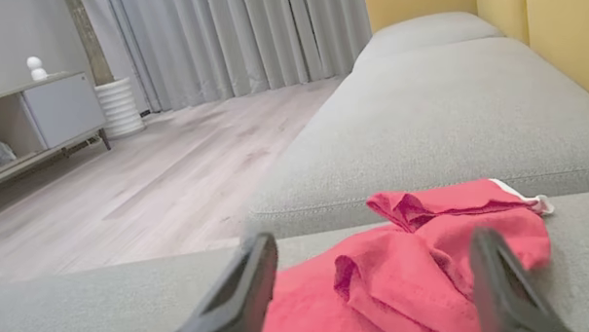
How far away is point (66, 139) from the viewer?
2.76 m

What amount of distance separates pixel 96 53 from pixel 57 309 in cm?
318.2

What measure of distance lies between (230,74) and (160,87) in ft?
1.93

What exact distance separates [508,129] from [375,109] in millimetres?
281

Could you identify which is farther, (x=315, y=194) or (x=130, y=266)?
(x=315, y=194)

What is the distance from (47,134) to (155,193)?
3.208ft

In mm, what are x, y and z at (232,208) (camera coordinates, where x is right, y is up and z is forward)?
(-199, -143, 1614)

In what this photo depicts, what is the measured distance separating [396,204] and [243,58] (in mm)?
3587

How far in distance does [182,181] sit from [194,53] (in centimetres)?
204.1

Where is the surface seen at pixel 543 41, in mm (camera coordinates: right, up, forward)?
(648, 328, 1197)

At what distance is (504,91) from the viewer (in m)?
0.77

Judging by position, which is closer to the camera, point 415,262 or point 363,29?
point 415,262

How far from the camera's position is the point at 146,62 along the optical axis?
3985 mm

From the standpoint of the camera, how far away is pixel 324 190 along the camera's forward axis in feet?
2.04

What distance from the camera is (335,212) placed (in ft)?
1.95

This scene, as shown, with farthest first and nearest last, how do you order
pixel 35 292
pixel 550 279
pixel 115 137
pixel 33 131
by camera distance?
1. pixel 115 137
2. pixel 33 131
3. pixel 35 292
4. pixel 550 279

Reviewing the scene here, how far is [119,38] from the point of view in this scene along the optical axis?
394.9 centimetres

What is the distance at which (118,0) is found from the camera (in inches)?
152.52

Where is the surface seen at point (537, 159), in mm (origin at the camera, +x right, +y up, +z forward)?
(287, 9, 535)

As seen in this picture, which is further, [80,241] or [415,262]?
[80,241]

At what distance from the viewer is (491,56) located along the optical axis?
109.0 cm

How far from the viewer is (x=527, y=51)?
113.0 centimetres

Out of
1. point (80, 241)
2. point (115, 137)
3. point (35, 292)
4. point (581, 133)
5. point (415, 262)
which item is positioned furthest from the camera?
point (115, 137)
